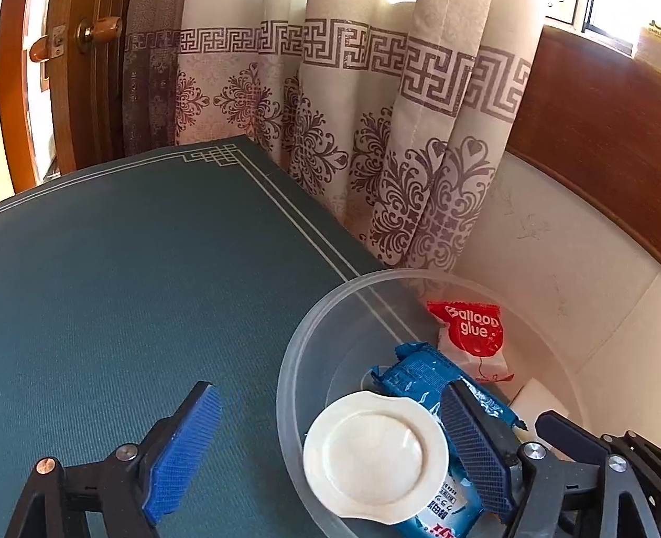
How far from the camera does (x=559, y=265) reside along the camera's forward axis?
205 mm

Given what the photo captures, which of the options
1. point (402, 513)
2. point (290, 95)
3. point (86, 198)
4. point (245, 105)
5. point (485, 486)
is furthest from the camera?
point (245, 105)

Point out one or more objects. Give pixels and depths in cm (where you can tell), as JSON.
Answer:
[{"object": "white plastic cup", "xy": [375, 455], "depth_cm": 12.5}, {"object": "clear round plastic bowl", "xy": [324, 310]}]

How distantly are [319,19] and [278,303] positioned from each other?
25.8 centimetres

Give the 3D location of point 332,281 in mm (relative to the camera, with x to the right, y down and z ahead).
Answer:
(1, 10, 271)

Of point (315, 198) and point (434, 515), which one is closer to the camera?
point (434, 515)

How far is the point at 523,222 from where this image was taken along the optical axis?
0.224 metres

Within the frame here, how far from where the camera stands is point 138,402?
16.0cm

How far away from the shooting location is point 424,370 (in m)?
0.181

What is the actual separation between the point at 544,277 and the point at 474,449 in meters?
0.195

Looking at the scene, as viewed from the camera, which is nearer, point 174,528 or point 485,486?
point 485,486

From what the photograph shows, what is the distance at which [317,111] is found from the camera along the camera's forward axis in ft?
0.952

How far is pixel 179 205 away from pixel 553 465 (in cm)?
36.1

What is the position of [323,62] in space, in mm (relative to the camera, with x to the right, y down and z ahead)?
(-7, -192, 255)

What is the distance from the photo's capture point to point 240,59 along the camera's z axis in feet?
1.571

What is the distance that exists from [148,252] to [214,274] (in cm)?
7.1

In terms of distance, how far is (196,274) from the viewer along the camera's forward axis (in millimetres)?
249

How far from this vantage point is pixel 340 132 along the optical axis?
297 millimetres
